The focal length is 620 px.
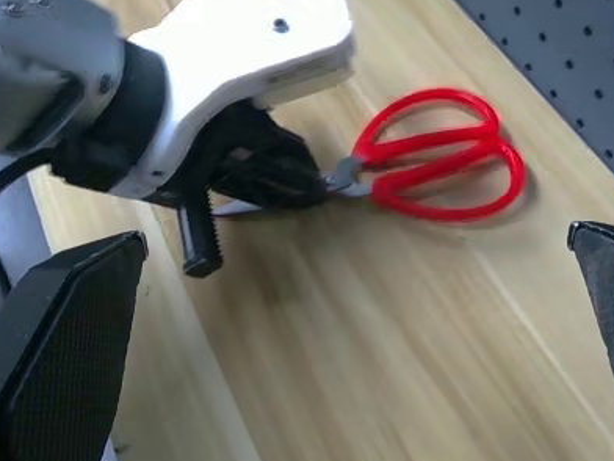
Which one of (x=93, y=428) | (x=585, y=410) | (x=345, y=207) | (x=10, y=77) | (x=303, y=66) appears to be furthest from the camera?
(x=345, y=207)

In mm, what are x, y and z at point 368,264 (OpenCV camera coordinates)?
(30, 16, 307)

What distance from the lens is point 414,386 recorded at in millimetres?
278

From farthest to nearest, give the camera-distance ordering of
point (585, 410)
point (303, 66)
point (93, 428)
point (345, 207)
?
point (345, 207) > point (585, 410) > point (303, 66) > point (93, 428)

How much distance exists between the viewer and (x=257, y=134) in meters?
0.240

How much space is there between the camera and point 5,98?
0.576 ft

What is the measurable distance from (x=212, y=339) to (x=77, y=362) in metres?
0.211

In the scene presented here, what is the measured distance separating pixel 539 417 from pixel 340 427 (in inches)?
3.45

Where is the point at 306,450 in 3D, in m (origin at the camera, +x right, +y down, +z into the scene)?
(0.000, 0.091, 0.263)

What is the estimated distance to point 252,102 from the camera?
8.82 inches

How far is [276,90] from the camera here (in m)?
0.218

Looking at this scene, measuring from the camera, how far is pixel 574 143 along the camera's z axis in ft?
1.146

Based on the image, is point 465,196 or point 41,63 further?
point 465,196

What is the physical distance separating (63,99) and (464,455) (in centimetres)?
21.1

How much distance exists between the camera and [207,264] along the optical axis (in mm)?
238

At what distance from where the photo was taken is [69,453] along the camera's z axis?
0.246 feet

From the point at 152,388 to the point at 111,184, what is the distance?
100mm

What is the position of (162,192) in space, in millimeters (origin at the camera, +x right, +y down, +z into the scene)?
(-55, -15, 236)

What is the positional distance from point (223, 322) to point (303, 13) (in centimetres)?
14.7

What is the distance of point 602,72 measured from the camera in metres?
0.319

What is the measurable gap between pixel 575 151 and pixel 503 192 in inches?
2.13

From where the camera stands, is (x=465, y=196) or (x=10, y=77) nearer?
(x=10, y=77)

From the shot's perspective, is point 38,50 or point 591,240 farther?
point 38,50
